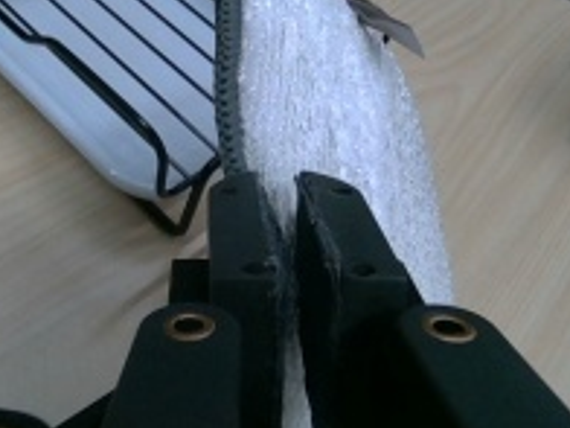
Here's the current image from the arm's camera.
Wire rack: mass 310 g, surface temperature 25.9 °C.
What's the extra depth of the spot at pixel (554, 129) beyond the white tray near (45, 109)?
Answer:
Around 161 mm, I think.
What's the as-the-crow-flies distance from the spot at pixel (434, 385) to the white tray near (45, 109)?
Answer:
It comes to 202 mm.
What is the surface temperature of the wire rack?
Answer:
25.9 °C
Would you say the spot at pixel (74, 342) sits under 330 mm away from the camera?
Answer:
yes
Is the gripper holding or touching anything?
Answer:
The gripper seems to be at the sparkly whitish cloth-like item with a dark edge, but it isn't clear whether it is gripping it.
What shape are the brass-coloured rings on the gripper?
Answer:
Round, like rings
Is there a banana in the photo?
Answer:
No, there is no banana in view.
